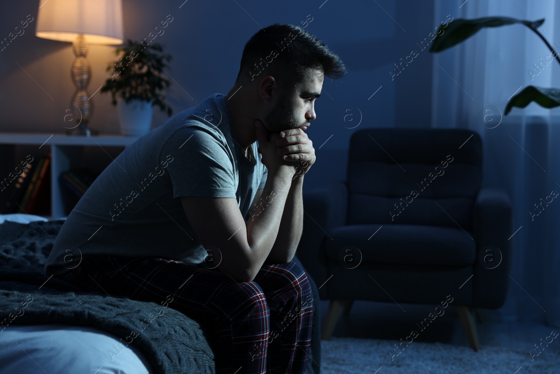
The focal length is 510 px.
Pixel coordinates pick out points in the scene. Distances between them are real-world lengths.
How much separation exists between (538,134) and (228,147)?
1915 millimetres

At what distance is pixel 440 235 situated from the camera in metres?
1.89

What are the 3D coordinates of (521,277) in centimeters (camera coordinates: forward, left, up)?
(250, -118, -44)

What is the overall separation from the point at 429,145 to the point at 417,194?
25 centimetres

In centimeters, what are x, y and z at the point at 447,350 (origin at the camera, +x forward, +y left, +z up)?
(189, -62, -61)

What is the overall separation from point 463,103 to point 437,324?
110 cm

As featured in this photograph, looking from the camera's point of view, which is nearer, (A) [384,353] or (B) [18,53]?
(A) [384,353]

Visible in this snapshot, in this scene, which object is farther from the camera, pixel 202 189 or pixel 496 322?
pixel 496 322

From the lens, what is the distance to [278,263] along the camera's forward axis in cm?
125

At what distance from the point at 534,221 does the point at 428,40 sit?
106 cm

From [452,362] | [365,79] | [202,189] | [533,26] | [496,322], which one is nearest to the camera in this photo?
[533,26]

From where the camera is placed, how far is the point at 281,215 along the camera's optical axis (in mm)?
1135

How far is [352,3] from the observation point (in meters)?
2.78

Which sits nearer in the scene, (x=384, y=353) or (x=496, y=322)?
(x=384, y=353)

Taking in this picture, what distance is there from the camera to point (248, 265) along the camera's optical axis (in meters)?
0.98

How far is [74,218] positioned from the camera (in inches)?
44.0

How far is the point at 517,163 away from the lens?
245 centimetres

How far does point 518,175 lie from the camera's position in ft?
8.00

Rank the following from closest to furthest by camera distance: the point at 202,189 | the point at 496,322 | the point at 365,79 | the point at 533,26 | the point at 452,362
the point at 533,26 → the point at 202,189 → the point at 452,362 → the point at 496,322 → the point at 365,79

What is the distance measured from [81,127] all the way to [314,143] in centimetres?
127

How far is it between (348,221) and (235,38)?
50.3 inches

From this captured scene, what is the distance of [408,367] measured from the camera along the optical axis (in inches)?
67.9

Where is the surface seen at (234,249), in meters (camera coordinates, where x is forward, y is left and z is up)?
(0.96, 0.09, -0.12)
